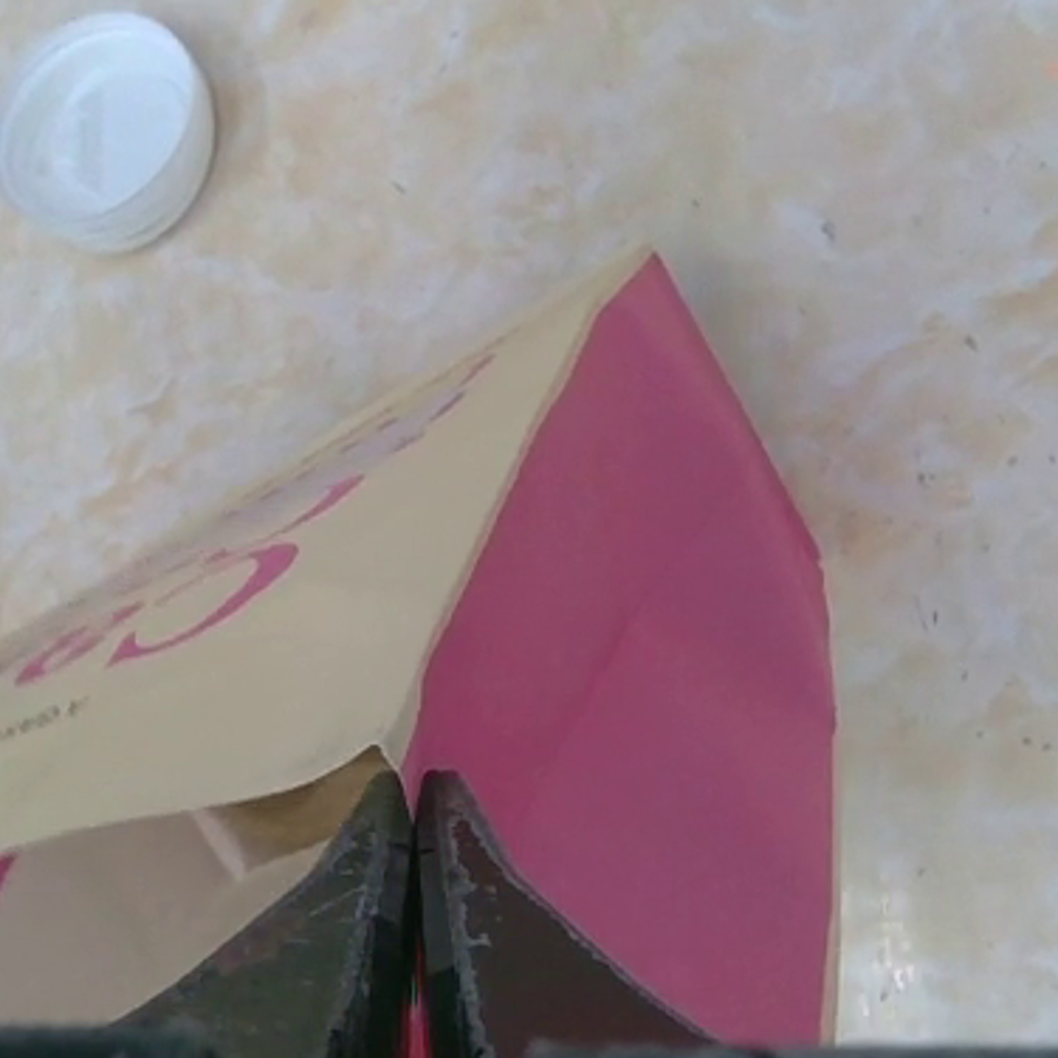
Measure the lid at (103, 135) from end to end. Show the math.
Actual size ~ 8.8 cm
Opposite edges: (51, 225), (167, 28)
Apparent size = sqrt((167 - 51)**2 + (225 - 28)**2) = 229 px
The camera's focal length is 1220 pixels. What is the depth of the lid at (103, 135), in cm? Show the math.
Distance from the camera = focal length * actual size / apparent size = 1220 * 8.8 / 229 = 46.9 cm
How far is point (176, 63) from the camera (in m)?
0.46
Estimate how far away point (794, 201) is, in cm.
38.0
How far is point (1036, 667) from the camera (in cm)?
34.5
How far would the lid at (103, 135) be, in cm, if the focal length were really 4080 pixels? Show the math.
Distance from the camera = focal length * actual size / apparent size = 4080 * 8.8 / 229 = 156.8 cm
